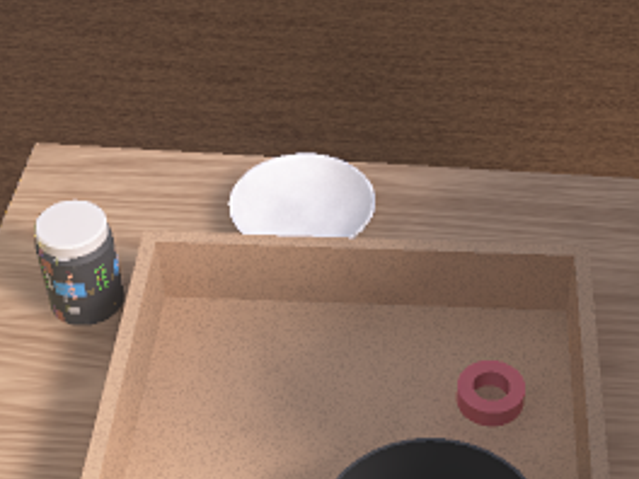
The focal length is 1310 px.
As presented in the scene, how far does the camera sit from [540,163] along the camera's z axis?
2779 millimetres

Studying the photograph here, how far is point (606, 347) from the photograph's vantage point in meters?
1.175

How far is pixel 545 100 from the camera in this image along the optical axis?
293.2 centimetres

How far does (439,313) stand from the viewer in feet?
3.964

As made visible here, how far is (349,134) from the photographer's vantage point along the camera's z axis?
286.7 centimetres

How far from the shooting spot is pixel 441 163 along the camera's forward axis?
278.9 centimetres

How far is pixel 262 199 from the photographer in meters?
1.317

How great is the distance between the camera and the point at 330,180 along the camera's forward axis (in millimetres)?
1328

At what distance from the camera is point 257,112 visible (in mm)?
2931
